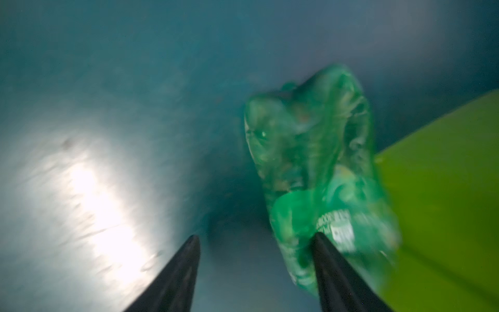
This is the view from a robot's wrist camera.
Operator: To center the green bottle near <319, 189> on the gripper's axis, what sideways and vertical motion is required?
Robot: The gripper should go 3.8 cm to the right and 2.5 cm up.
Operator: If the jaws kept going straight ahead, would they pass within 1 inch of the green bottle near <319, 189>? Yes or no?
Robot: No
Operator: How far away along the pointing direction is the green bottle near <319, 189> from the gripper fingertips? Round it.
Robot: 1 centimeter.
